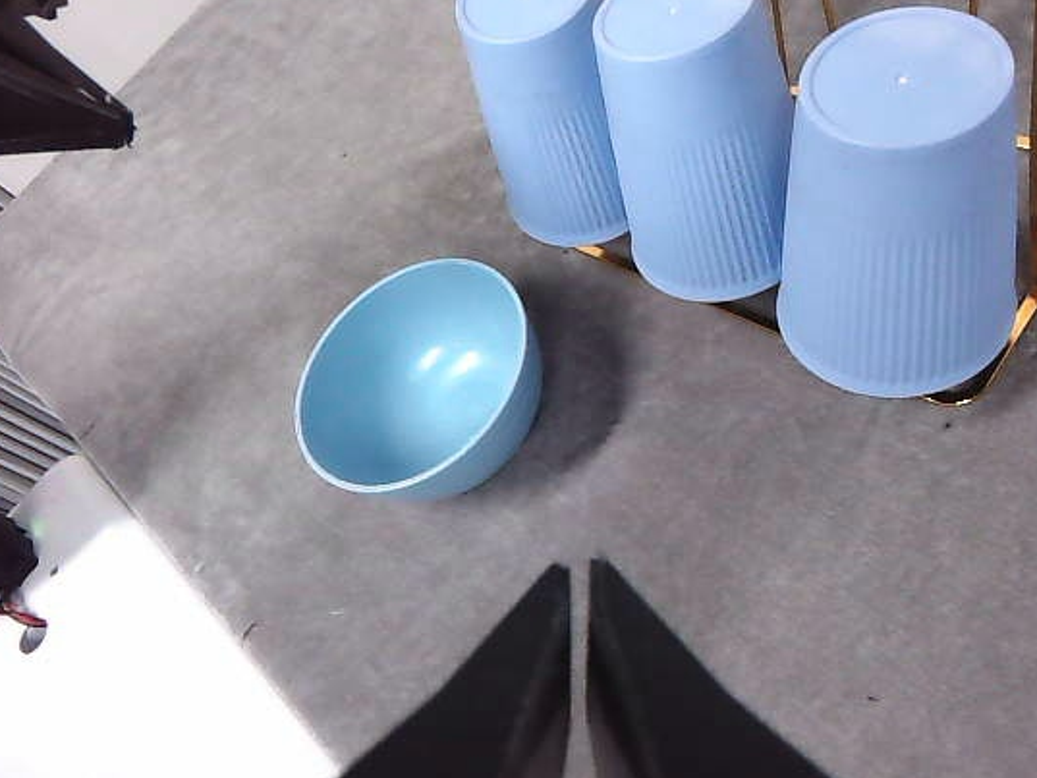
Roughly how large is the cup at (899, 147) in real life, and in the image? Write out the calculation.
Real span ≈ 12.4 cm
Opposite edges: (894, 396), (902, 8)
Span in the image = √((902 - 894)² + (396 - 8)²) = 388 px
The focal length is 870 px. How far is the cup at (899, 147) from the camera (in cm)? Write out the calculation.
Depth = focal length × real span / span in the image = 870 × 12.4 / 388 = 27.8 cm
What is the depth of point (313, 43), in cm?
69.3
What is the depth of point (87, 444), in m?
0.553
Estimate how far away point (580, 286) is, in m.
0.450
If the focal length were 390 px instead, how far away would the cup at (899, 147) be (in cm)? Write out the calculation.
Depth = focal length × real span / span in the image = 390 × 12.4 / 388 = 12.5 cm
